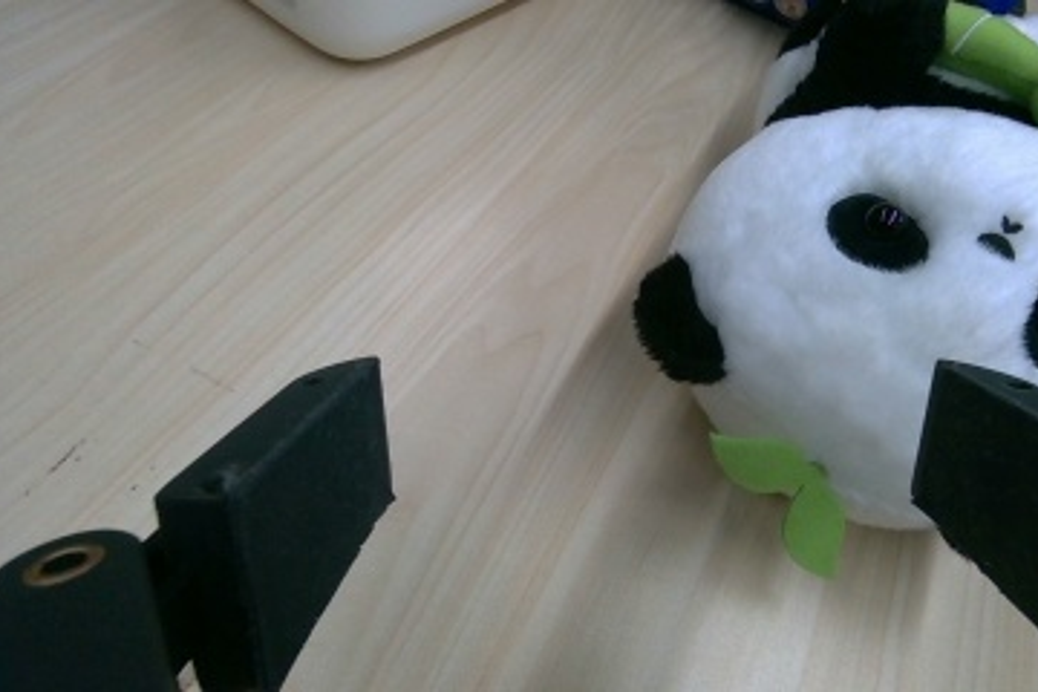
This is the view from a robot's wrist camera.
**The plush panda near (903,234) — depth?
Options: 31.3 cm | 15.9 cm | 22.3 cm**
15.9 cm

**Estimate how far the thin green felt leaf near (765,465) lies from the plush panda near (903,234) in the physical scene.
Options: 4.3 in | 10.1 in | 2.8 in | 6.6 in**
2.8 in

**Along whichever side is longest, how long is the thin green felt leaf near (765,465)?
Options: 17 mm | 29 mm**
29 mm

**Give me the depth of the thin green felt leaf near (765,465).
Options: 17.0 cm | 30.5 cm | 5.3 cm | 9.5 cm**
17.0 cm

